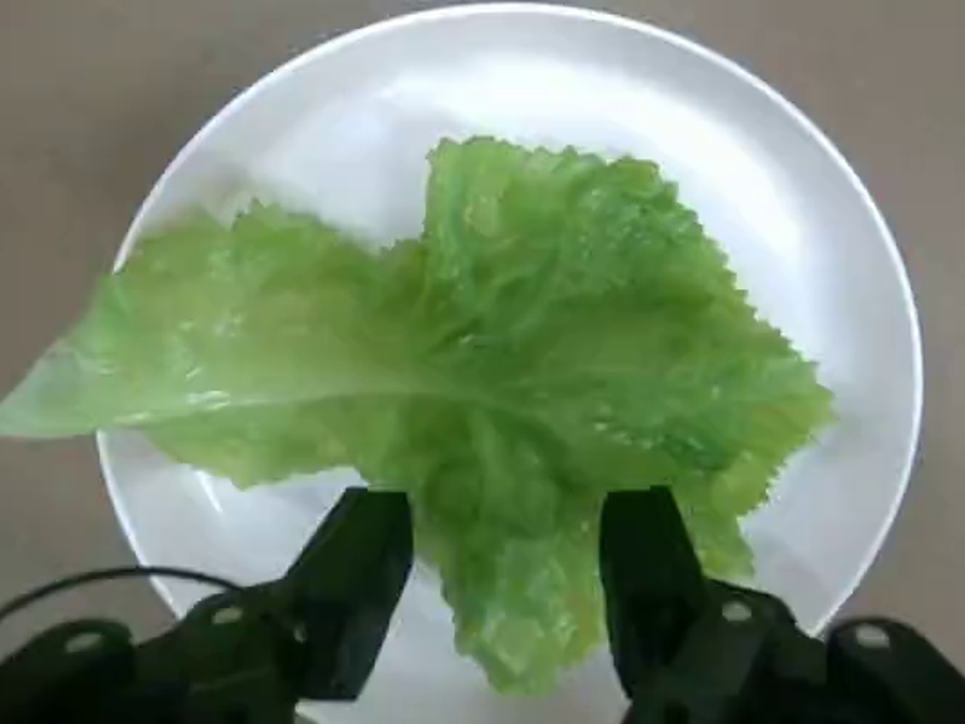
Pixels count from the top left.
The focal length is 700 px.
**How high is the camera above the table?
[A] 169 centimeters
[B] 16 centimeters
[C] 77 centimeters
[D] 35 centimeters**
B

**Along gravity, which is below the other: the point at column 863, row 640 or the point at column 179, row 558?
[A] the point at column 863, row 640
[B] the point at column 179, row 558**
B

